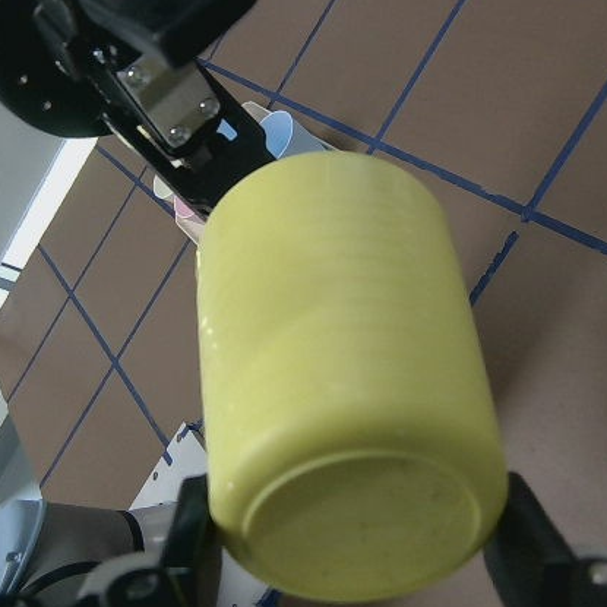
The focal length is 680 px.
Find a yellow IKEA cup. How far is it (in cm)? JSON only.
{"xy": [359, 470], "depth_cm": 12.3}
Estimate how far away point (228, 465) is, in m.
0.128
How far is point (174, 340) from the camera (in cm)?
97.2
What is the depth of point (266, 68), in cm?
104.4
